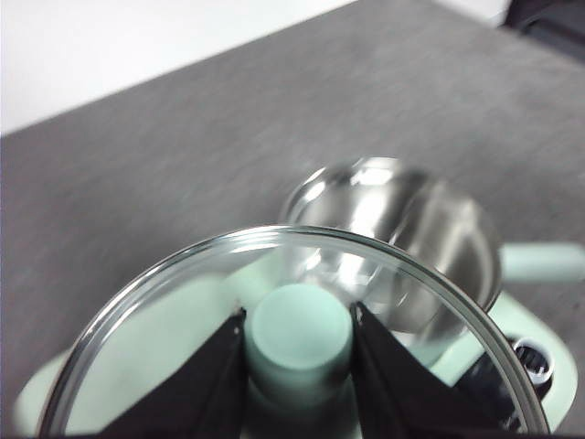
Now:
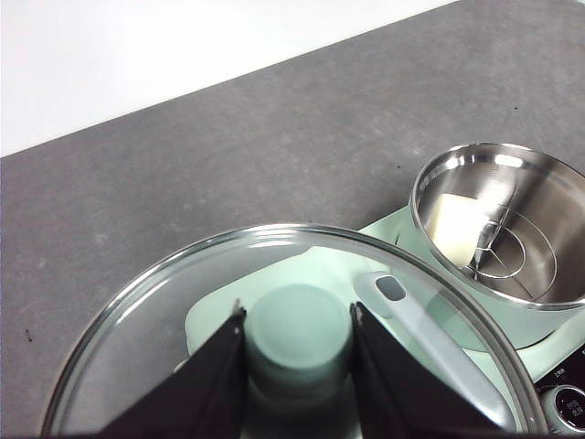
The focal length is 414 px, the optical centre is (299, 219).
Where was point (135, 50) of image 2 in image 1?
out of view
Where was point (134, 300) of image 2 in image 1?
moved
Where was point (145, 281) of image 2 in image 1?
moved
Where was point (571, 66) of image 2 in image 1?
[450, 68]
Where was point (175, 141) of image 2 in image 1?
[26, 174]
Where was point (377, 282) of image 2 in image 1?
hidden
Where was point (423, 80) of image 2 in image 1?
[309, 90]
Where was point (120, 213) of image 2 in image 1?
out of view
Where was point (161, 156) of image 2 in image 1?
[9, 194]
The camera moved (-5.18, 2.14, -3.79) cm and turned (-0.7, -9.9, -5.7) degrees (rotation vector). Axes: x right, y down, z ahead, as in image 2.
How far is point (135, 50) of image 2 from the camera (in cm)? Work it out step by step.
Same point in image 1: out of view, so can't triangulate
Estimated depth ≈ 53.8 cm
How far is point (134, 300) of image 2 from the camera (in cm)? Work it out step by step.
Same point in image 1: it moved, so can't triangulate
Estimated depth ≈ 15.8 cm
